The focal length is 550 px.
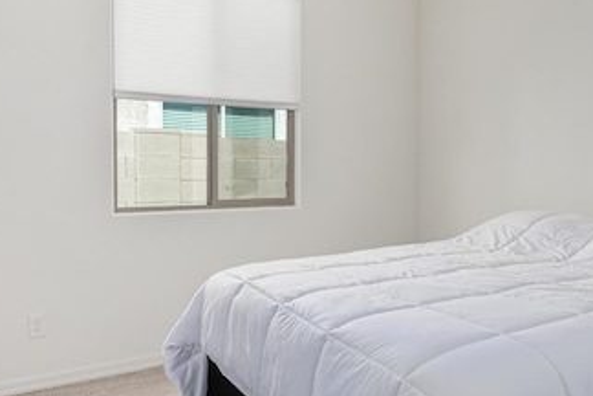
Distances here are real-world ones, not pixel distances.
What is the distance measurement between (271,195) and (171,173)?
0.67m

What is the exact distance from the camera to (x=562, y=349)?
127 cm

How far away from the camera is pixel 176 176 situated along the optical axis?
3.42 metres

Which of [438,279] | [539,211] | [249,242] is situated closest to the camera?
[438,279]

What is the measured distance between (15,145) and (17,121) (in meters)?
0.12

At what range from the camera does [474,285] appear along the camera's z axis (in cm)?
185

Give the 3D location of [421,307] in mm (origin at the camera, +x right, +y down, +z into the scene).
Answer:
(376, 321, 1598)

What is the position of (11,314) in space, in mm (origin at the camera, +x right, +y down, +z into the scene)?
(-1396, 571, 2902)

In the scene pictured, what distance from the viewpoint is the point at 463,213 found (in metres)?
3.70

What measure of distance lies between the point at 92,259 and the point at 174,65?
3.84 feet

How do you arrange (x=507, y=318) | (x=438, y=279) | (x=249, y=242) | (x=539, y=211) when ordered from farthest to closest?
1. (x=249, y=242)
2. (x=539, y=211)
3. (x=438, y=279)
4. (x=507, y=318)

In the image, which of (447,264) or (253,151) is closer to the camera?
(447,264)

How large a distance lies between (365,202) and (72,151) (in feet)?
6.27

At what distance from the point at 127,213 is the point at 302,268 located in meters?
1.38

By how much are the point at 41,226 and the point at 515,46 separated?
2892 mm

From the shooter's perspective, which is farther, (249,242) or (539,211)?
(249,242)

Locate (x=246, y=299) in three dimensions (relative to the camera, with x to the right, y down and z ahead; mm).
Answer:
(-165, 349, 1931)

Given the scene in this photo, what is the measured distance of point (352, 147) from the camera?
3.82 m

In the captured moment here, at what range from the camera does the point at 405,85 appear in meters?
4.02

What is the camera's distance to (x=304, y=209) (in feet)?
12.0

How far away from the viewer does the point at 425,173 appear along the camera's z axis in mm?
4038

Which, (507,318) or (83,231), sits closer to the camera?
(507,318)

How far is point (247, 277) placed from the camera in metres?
2.07
